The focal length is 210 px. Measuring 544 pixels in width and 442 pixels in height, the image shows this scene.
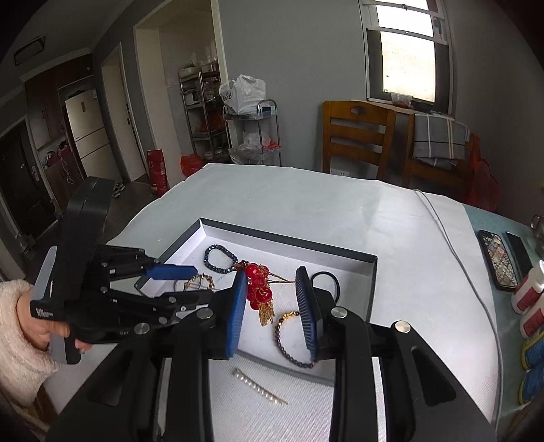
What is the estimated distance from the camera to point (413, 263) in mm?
274

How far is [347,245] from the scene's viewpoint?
0.326 metres

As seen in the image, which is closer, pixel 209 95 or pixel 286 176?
pixel 286 176

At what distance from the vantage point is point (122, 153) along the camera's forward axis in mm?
2450

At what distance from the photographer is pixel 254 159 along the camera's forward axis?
3.901 feet

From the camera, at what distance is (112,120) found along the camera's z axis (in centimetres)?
211.5

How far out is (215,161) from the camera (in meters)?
2.420

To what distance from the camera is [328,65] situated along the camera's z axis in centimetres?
90.0

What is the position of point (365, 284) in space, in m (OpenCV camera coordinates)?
(0.127, 0.086, 0.258)

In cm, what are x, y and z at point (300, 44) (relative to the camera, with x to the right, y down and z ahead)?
(16.3, -100.3, 87.1)

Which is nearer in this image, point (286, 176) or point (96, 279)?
point (96, 279)

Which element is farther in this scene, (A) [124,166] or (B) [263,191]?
(A) [124,166]

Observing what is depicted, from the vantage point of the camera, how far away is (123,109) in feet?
7.226

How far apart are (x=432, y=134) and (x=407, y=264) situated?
85.6cm

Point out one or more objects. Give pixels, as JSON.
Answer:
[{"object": "bottles", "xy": [527, 292]}, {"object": "black hair tie", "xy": [327, 281]}]

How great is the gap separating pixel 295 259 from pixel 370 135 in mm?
944

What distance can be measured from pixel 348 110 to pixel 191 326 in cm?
118.7

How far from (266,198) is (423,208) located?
362 millimetres
